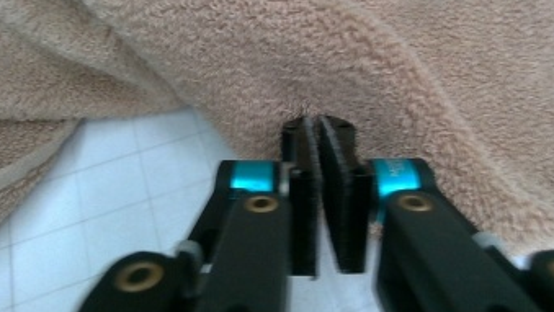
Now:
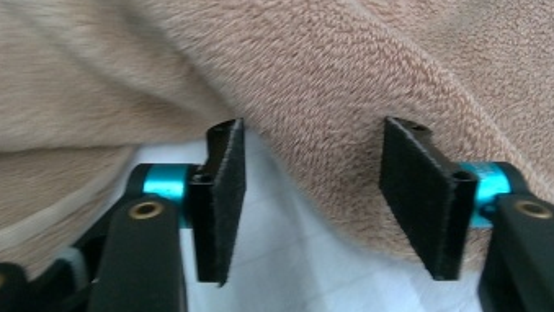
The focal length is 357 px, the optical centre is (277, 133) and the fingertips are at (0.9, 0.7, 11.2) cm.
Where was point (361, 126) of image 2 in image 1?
[298, 98]
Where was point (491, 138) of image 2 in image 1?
[436, 116]
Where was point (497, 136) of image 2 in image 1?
[445, 115]
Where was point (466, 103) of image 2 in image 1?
[414, 79]
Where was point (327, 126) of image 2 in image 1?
[263, 95]
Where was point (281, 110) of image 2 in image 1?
[215, 83]
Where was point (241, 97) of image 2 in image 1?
[170, 70]
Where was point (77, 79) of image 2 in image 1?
[9, 47]
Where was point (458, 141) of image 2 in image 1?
[397, 118]
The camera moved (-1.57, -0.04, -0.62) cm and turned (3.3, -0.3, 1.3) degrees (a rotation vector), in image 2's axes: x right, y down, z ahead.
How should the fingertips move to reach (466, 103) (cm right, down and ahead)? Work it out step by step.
In image 1: (414, 79)
Lens distortion: small
Corrected for the turn = (414, 79) rotated by (-3.3, 0.3, -1.3) degrees = (414, 97)
Parallax in x = 414 - 466 = -52 px
Pixels from centre = 414 - 277 = 137 px
Depth = (focal length * move right - pixels from centre * move ahead) / parallax = (357 * (-1.57) - 137 * (-0.62)) / (-52) = (-560.49 - (-84.94)) / (-52) = -475.55 / (-52) = 9.1 cm
Right of the camera = (x - centre x) * depth / focal length = (466 - 277) * 9.1 / 357 = 4.8 cm
Down from the camera = (y - centre y) * depth / focal length = (103 - 133) * 9.1 / 357 = -0.8 cm
From the fingertips = (right, down, depth) - fingertips = (4.8, -0.8, 9.1) - (0.9, 0.7, 11.2) = (3.9, -1.5, -2.1) cm
Is that point where the fingertips would close? no
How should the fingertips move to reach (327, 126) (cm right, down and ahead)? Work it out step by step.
In image 1: (263, 95)
Lens distortion: small
Corrected for the turn = (263, 95) rotated by (-3.3, 0.3, -1.3) degrees = (264, 116)
Parallax in x = 264 - 327 = -63 px
Pixels from centre = 264 - 277 = -13 px
Depth = (focal length * move right - pixels from centre * move ahead) / parallax = (357 * (-1.57) - (-13) * (-0.62)) / (-63) = (-560.49 - 8.06) / (-63) = -568.55 / (-63) = 9.0 cm
Right of the camera = (x - centre x) * depth / focal length = (327 - 277) * 9.0 / 357 = 1.3 cm
Down from the camera = (y - centre y) * depth / focal length = (126 - 133) * 9.0 / 357 = -0.2 cm
From the fingertips = (right, down, depth) - fingertips = (1.3, -0.2, 9.0) - (0.9, 0.7, 11.2) = (0.4, -0.9, -2.2) cm
Is that point where the fingertips would close? maybe
